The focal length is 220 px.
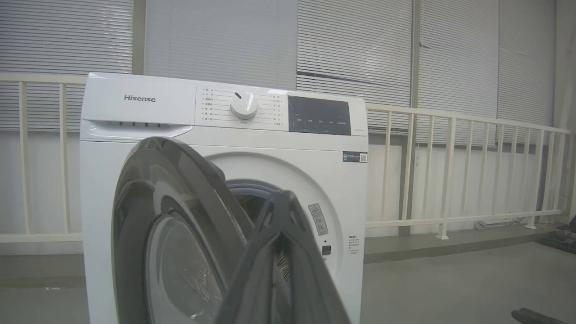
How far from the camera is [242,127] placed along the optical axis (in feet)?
1.47

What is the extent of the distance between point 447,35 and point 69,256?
2556mm

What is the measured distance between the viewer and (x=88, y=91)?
1.330ft

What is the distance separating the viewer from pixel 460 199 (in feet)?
5.00

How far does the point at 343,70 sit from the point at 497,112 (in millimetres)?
1211

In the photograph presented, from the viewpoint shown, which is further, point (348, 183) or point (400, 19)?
point (400, 19)

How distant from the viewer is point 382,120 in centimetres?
133.3

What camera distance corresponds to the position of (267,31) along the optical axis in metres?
1.17

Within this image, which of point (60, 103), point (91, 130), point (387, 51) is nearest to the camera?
point (91, 130)

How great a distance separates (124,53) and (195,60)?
33.2 centimetres

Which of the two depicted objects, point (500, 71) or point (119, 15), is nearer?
point (119, 15)

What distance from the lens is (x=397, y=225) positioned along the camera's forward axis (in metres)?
1.43

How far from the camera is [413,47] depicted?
4.427 ft

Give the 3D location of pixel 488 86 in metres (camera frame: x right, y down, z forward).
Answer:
(1.394, -0.479, 1.490)

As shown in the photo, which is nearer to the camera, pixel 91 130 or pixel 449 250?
pixel 91 130

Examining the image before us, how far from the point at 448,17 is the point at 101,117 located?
1.85 meters

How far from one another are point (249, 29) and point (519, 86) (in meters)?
1.96

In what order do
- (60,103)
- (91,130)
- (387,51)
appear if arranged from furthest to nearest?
(387,51) > (60,103) > (91,130)

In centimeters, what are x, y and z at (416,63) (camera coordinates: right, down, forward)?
(79.7, -56.7, 135.7)

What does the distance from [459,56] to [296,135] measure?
1576 mm

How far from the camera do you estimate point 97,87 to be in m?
0.41

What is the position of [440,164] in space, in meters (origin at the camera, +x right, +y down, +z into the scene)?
(1.029, 0.057, 1.473)

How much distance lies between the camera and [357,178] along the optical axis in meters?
0.49
